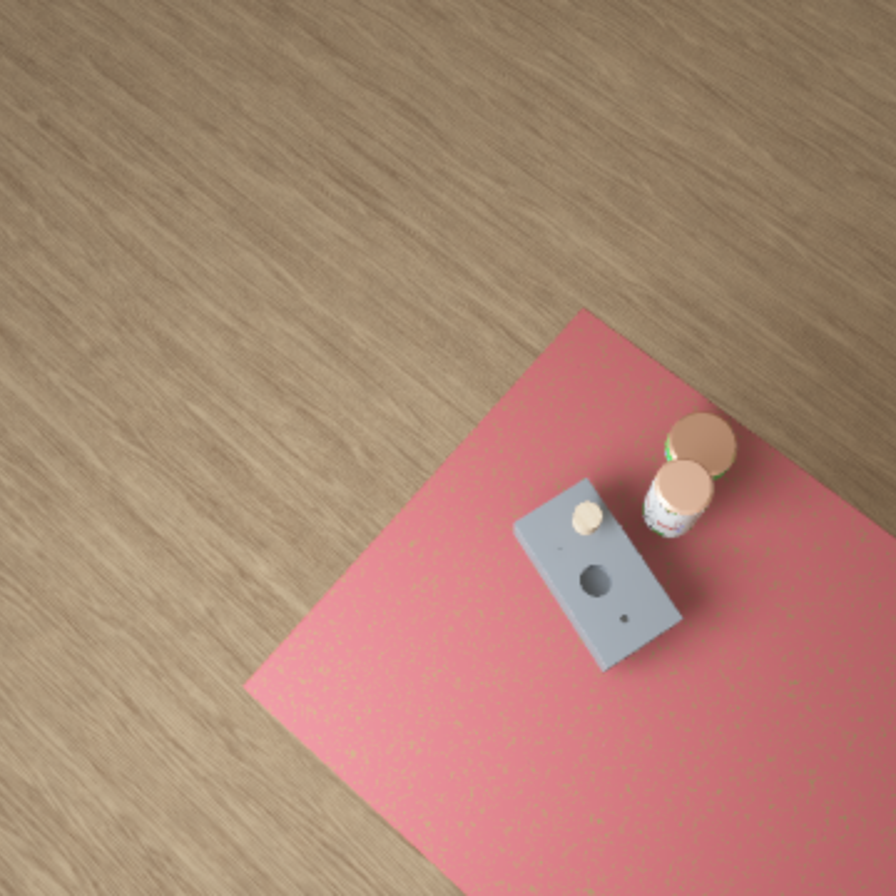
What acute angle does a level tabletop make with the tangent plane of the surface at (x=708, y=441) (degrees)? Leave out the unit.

0

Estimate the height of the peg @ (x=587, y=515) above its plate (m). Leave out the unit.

0.030

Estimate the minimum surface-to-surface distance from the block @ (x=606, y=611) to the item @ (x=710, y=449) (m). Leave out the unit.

0.109

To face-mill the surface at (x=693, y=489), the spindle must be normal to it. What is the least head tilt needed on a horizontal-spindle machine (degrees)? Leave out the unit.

89

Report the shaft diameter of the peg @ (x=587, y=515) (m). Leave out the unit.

0.031

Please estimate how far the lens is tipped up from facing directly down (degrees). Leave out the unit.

19

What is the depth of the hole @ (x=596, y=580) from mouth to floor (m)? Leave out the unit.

0.023

